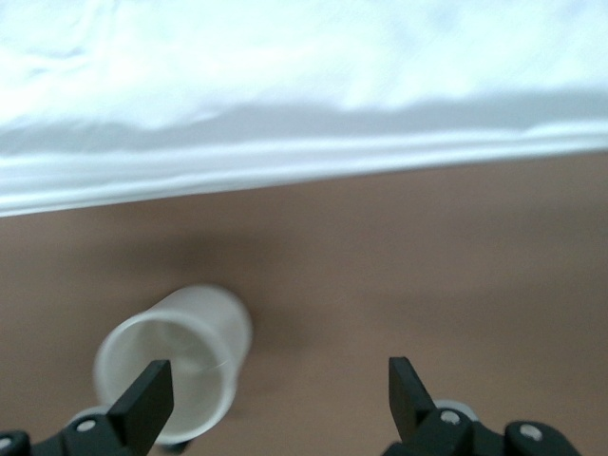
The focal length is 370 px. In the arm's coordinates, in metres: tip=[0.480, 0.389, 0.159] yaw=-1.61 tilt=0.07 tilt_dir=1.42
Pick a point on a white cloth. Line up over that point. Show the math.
White cloth: at (134, 100)
Spot straight below the gripper: (305, 278)
Offset right in the picture ≈ -0.141 m
Offset up in the picture ≈ 0.153 m
Picture right, in the arm's axes = (cos(yaw), sin(yaw)) = (cos(-1.61), sin(-1.61)) = (-0.039, -0.999)
Picture up, in the arm's axes = (-sin(yaw), cos(yaw)) = (0.999, -0.039)
Move = offset right * picture right + offset up * picture up = -0.141 * (-0.039, -0.999) + 0.153 * (0.999, -0.039) = (0.158, 0.135) m
New position = tip + move = (0.480, 0.389) + (0.158, 0.135) = (0.638, 0.524) m
Distance to move = sqrt(0.158^2 + 0.135^2) = 0.208 m
Lined up before moving (within 0.02 m)? 0.208 >= 0.02, so no
